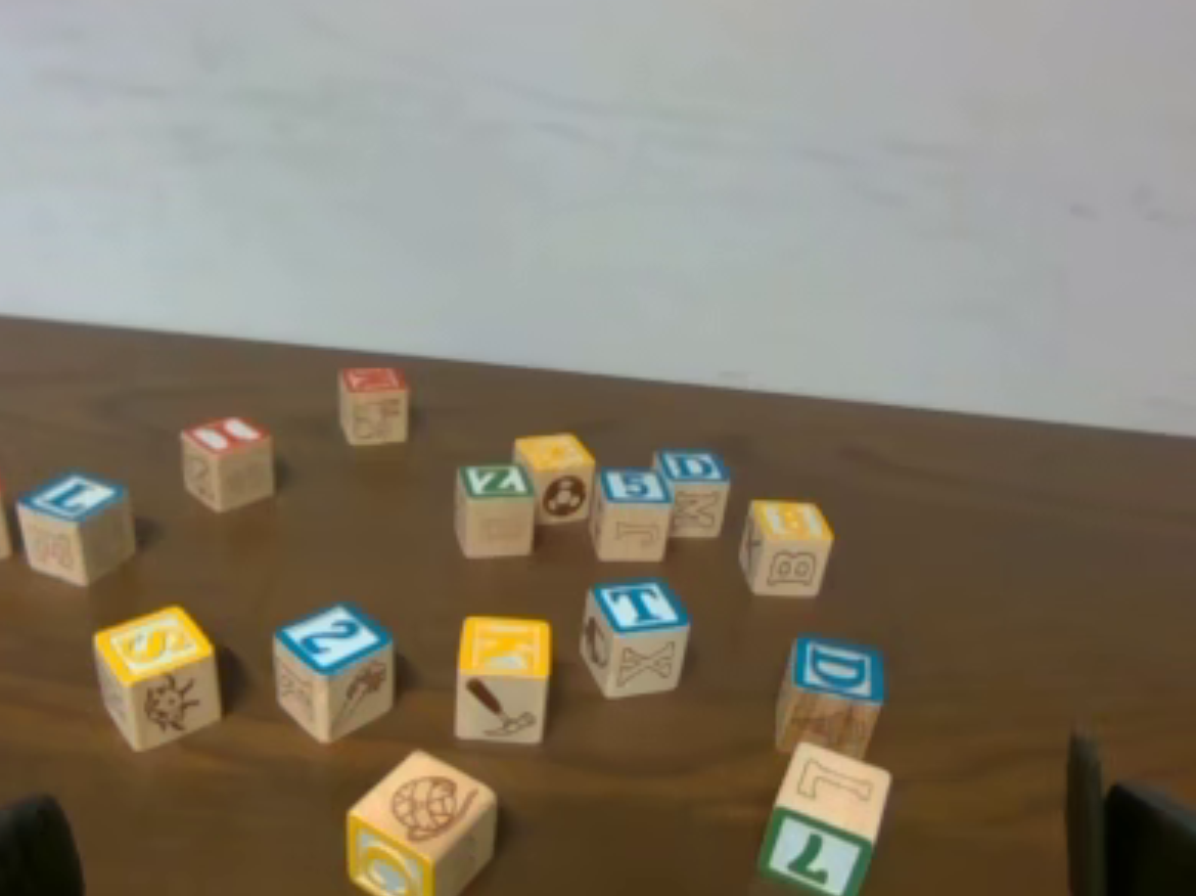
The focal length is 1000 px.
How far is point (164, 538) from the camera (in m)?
0.42
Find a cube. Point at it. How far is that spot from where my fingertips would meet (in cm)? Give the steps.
Where the fingertips would meet: pixel (565, 889), depth ≈ 9.5 cm
Cube: pixel (424, 817), depth ≈ 27.1 cm
Ahead = object depth - fingertip depth = 27.1 - 9.5 = 17.6 cm
Right of the fingertips ≈ -3.9 cm
Down from the fingertips ≈ 4.5 cm
Straight-line distance = √(ahead² + right² + down²) = √(17.6² + (-3.9)² + 4.5²) = 18.6 cm
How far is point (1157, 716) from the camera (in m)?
0.39
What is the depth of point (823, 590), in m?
0.44
